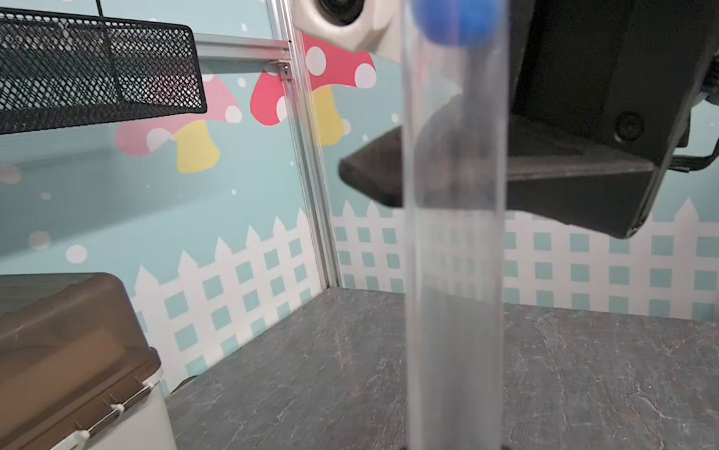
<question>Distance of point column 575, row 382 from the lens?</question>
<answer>45.4 cm</answer>
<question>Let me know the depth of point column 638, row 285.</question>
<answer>58.2 cm</answer>
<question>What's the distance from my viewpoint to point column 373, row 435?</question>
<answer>45.9 cm</answer>
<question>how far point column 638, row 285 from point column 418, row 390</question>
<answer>67.9 cm</answer>
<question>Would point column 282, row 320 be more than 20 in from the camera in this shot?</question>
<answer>yes</answer>
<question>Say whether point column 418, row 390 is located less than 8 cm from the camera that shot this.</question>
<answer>yes</answer>
